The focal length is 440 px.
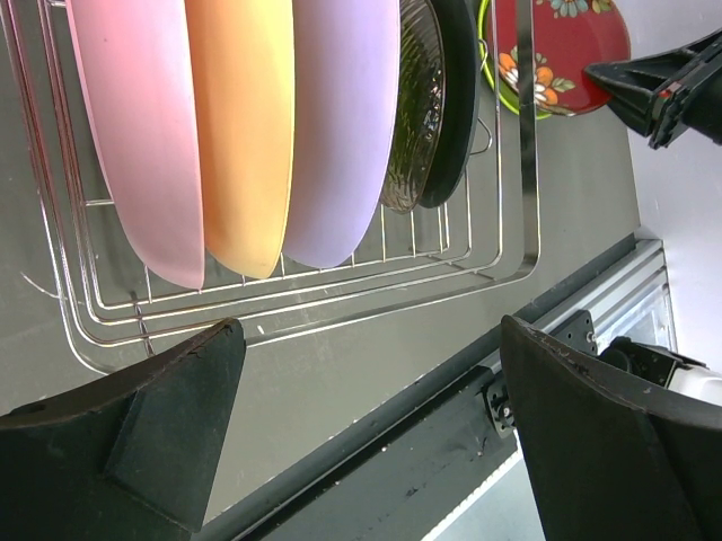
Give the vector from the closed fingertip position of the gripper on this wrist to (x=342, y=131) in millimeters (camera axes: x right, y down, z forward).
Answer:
(-9, -67, 3)

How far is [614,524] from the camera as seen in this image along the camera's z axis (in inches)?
3.09

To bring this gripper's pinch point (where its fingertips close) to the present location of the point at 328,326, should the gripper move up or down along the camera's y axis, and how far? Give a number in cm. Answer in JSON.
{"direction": "down", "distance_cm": 2.6}

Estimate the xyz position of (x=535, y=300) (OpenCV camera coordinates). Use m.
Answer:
(0.199, 0.034, 0.518)

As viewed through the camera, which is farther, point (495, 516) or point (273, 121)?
point (495, 516)

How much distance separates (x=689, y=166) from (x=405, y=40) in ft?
1.81

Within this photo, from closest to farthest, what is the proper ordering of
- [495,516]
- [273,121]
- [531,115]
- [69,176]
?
[273,121]
[69,176]
[531,115]
[495,516]

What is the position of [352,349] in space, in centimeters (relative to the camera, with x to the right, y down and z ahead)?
(-1.3, 6.9, 38.7)

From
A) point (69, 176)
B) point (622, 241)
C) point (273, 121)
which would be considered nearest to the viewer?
point (273, 121)

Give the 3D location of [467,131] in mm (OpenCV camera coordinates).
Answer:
(58, -81, 254)

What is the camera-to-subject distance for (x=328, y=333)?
37.3cm

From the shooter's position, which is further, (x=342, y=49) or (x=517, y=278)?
(x=517, y=278)

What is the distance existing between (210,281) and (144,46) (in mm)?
219

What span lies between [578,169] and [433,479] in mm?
399

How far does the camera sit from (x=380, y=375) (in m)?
0.41

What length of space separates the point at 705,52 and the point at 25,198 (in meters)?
0.55

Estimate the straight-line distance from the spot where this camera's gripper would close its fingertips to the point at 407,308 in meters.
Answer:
0.26

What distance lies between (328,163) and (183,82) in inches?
2.18

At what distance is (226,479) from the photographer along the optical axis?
0.34 metres

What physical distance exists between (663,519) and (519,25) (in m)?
0.35

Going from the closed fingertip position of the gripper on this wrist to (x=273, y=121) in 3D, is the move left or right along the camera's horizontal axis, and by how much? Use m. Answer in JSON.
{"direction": "left", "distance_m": 0.029}

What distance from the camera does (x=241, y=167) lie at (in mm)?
141

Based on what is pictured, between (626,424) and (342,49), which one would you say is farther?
(342,49)

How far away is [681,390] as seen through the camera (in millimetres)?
376

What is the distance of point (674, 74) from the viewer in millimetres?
409

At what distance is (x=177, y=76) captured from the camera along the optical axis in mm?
117

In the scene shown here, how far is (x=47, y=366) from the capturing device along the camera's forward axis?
26.9 cm
